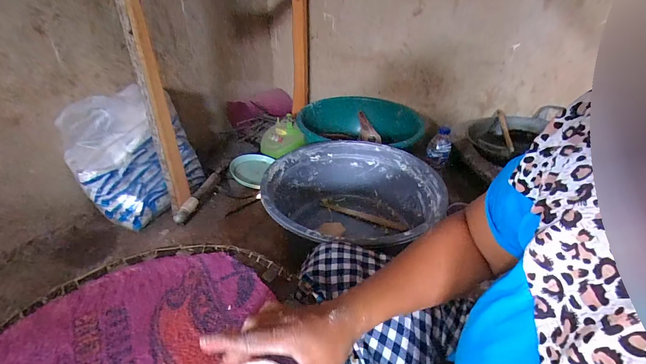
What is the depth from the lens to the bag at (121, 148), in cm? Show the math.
Edge pixels: (86, 97), (146, 225)
True size across the view: about 36.4 cm
Apparent size = sqrt((146 - 86)^2 + (225 - 97)^2) = 141 px
Focal length: about 310 px
Depth = focal length * true size / apparent size = 310 * 36.4 / 141 = 80.0 cm
